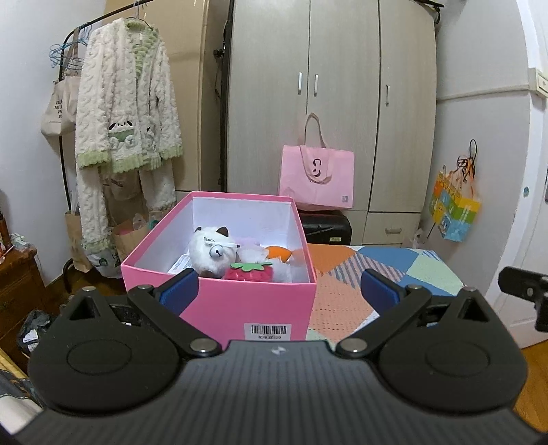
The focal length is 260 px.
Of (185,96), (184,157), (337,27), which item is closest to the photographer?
(337,27)

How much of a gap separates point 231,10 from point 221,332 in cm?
131.0

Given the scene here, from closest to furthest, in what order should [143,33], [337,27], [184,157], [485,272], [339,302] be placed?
[339,302] → [485,272] → [143,33] → [337,27] → [184,157]

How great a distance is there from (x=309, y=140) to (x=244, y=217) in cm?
73.5

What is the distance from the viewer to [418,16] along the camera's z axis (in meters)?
0.89

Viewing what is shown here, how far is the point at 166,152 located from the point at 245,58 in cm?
55.5

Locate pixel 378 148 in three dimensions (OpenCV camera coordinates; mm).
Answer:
(493, -304, 1147)

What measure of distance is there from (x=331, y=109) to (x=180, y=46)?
836mm

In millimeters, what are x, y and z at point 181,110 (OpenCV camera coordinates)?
(-484, -513, 1162)

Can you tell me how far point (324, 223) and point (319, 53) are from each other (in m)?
0.77

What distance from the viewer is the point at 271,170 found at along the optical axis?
116.8 cm

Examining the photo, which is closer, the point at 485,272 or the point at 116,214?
the point at 485,272

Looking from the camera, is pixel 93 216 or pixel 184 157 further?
pixel 184 157

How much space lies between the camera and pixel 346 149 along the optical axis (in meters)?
1.15

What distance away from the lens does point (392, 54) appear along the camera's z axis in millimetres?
988

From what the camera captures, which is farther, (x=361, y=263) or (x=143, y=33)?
(x=143, y=33)

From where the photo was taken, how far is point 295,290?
0.768 feet

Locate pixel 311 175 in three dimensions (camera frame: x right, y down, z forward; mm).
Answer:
(149, -150, 1069)

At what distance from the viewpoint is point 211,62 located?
1.18 meters

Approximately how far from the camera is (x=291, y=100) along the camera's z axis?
1068mm

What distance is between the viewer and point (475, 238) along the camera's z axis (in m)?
0.80

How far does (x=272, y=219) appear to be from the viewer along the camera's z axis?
0.51 meters

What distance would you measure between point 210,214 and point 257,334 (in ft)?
1.00
